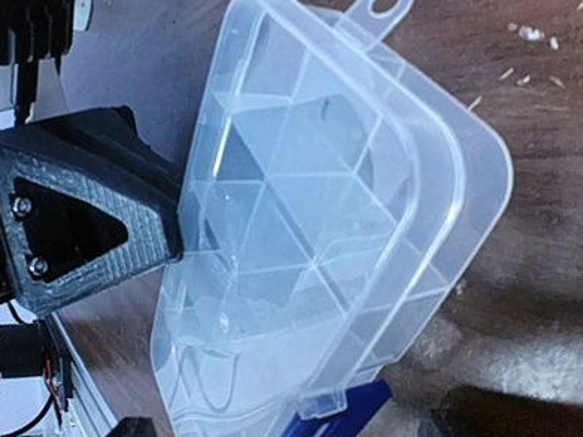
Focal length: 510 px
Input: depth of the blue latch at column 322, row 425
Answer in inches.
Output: 3.9 in
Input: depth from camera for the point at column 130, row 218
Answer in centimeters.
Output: 13.2 cm
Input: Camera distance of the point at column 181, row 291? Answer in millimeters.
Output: 139 mm
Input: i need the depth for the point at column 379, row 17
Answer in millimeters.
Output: 110 mm
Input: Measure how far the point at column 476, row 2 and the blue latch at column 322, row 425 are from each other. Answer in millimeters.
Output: 90 mm
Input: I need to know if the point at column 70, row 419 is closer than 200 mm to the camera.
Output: nope
